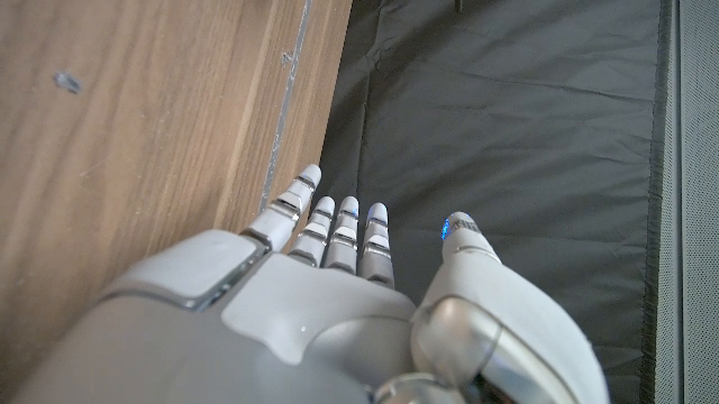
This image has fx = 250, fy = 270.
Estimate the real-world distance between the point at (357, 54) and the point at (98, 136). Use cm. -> 60.9
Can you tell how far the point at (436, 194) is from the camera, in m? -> 0.599
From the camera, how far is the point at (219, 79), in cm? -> 18.1
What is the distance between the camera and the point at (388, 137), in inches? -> 23.7
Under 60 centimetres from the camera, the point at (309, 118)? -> yes
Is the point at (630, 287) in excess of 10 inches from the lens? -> yes
